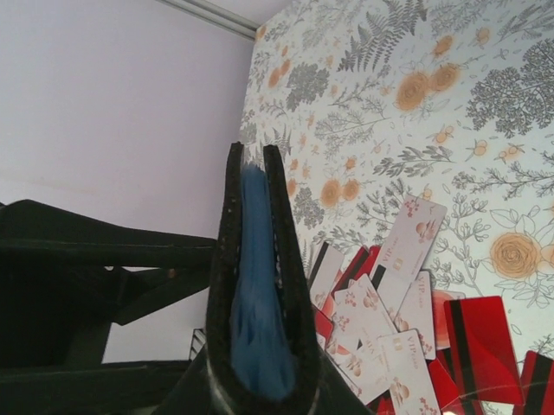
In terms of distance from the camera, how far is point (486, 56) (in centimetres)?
37.6

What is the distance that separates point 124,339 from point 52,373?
30.72 inches

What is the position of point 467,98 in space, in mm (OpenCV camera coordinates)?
(193, -110, 386)

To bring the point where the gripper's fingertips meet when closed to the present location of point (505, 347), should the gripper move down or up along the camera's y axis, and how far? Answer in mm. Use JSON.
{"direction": "down", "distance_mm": 83}

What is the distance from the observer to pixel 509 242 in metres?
0.33

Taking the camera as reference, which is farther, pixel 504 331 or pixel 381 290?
pixel 381 290

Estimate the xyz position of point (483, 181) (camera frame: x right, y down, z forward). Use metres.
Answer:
(0.194, -0.025, 0.359)

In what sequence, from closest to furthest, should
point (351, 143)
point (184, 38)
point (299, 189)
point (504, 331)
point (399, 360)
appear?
point (504, 331)
point (399, 360)
point (351, 143)
point (299, 189)
point (184, 38)

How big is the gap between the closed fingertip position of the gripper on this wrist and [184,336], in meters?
0.85

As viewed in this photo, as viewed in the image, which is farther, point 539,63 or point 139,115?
point 139,115

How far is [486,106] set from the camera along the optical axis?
1.210ft

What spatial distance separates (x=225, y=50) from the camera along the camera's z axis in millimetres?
864

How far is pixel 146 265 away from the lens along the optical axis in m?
0.12

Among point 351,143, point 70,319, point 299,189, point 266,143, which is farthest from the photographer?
point 266,143

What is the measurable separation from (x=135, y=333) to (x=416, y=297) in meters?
0.64

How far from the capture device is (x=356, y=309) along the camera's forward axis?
18.05 inches

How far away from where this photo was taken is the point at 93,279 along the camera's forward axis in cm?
14.3

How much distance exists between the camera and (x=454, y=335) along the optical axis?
1.163ft

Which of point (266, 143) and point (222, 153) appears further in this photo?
point (222, 153)

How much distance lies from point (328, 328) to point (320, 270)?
0.08 meters

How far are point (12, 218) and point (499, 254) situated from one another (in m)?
0.36

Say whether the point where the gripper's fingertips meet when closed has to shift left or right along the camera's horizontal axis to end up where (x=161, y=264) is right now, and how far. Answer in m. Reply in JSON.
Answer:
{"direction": "left", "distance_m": 0.035}

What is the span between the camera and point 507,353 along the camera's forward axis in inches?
12.43

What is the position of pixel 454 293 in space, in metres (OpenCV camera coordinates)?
(0.170, 0.083, 0.364)

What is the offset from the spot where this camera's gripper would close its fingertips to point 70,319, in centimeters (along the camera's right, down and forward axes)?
(-8.2, 1.1, 5.1)

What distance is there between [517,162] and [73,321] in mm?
361

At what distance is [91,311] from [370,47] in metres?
0.50
